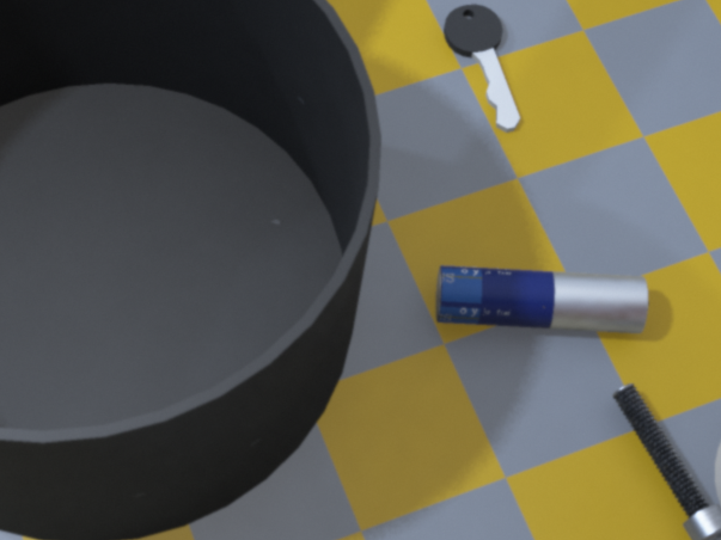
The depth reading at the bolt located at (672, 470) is 446 millimeters.
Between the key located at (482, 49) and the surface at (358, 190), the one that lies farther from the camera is the key located at (482, 49).
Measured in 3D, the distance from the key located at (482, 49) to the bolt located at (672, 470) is 164 millimeters.
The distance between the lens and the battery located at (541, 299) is 460 millimeters.
